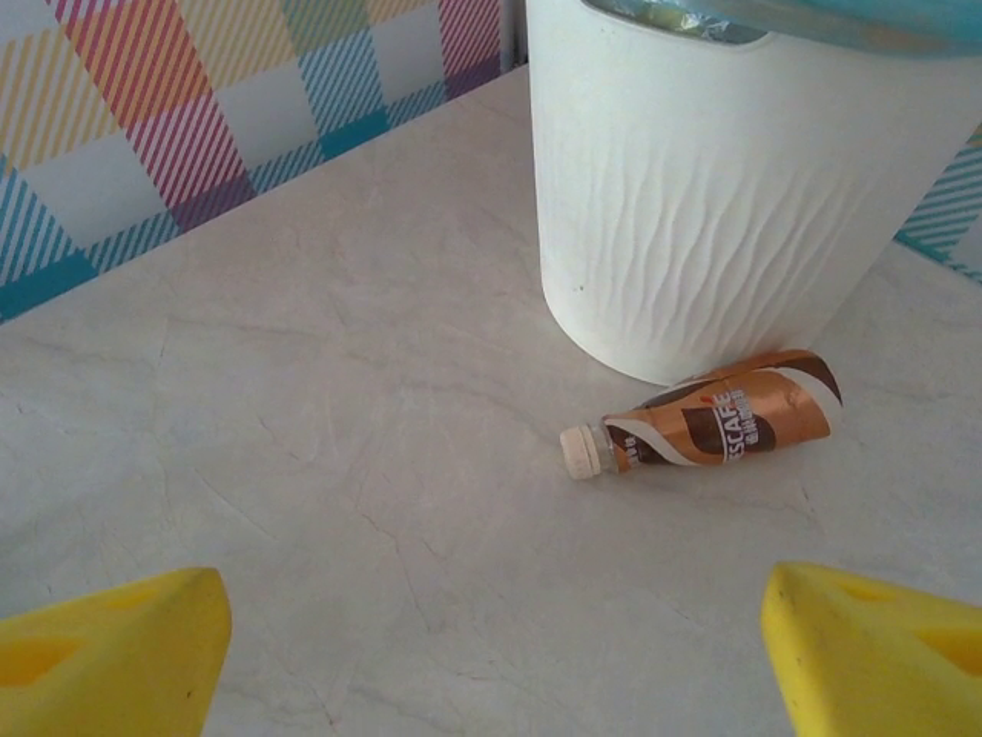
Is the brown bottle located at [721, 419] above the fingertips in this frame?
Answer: Yes.
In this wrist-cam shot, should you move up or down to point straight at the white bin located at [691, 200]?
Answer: Up.
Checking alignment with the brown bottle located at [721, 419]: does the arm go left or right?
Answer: Right.
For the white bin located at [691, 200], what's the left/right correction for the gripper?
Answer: Right by 9.7 centimetres.
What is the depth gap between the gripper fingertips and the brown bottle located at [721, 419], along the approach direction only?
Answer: 23.5 centimetres.
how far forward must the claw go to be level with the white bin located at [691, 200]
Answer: 22.9 centimetres.
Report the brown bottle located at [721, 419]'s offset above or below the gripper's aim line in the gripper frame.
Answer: Down by 10.8 centimetres.
